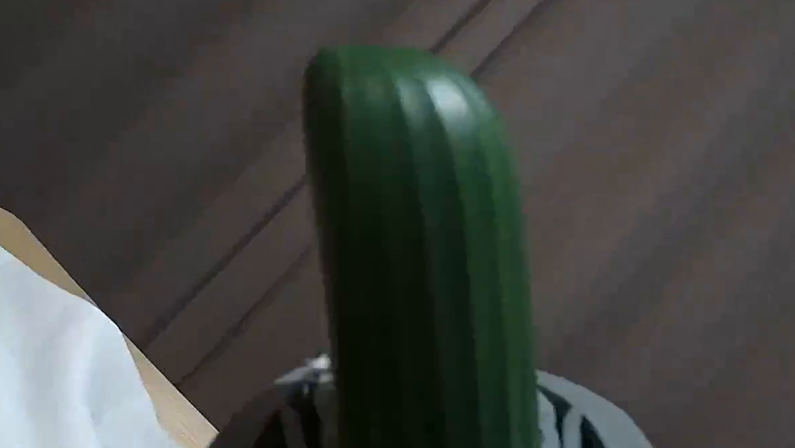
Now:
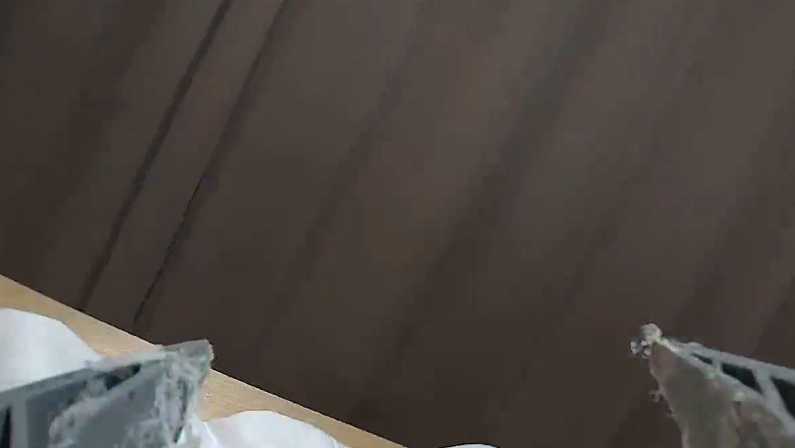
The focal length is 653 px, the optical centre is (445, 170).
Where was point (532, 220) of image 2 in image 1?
hidden
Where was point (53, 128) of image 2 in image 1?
[159, 197]
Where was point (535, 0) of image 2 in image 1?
[632, 211]
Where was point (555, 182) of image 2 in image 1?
[612, 397]
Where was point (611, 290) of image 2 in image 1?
out of view
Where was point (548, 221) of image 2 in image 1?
hidden
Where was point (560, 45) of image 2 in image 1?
[648, 261]
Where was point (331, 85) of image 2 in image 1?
hidden
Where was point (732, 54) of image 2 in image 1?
out of view
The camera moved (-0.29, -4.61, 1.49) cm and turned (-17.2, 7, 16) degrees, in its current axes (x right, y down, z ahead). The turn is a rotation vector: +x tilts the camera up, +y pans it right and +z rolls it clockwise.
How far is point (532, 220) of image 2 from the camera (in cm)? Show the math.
Match in image 1: hidden, so can't triangulate
Estimated depth ~ 111.4 cm
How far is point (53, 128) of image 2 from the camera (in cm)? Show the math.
Match in image 1: (159, 197)
Lens distortion: too large to triangulate
Estimated depth ~ 92.7 cm
